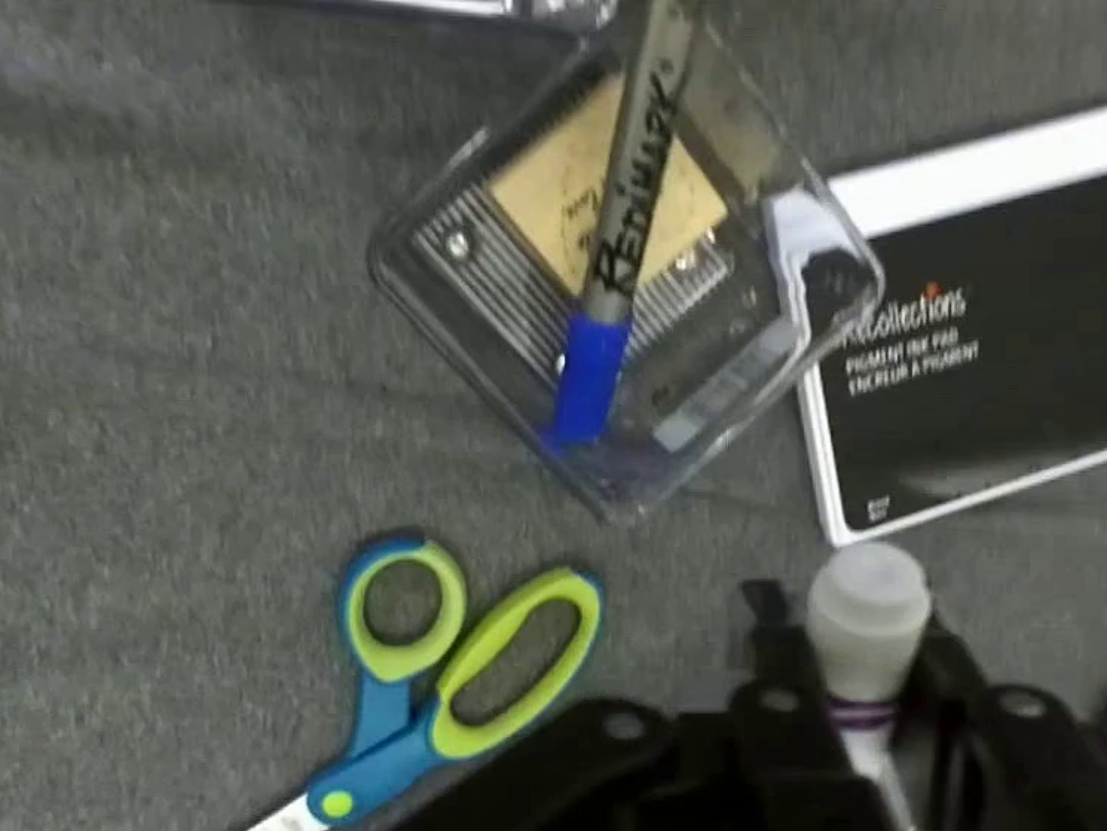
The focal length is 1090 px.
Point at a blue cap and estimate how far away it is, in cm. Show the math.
Pixel: (599, 339)
Edges: (579, 442), (600, 323)
Size in the image = √((600 - 579)² + (442 - 323)²) = 121 px
Actual size ≈ 3.6 cm
Distance from the camera = focal length × actual size / size in the image = 1090 × 3.6 / 121 = 32.4 cm
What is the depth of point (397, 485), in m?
0.348
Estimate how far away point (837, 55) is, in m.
0.344
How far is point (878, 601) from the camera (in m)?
0.143
